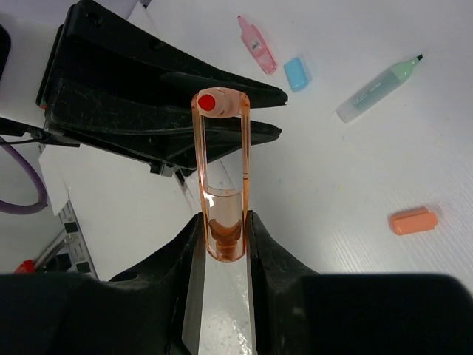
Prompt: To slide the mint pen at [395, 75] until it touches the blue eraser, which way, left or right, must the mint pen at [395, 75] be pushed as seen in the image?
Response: left

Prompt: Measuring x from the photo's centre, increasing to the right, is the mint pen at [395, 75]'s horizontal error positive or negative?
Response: positive

